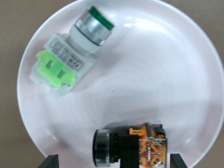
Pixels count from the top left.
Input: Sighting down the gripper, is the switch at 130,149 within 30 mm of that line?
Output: yes
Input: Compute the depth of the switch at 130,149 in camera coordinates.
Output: I'd estimate 169 mm.
